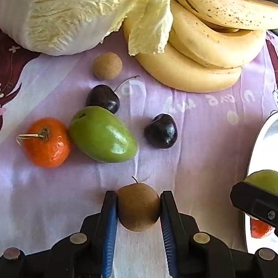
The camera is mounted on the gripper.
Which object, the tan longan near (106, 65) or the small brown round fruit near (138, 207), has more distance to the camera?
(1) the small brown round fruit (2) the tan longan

2

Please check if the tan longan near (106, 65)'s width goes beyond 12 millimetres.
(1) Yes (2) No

1

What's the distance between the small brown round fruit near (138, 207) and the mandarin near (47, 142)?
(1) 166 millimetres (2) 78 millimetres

2

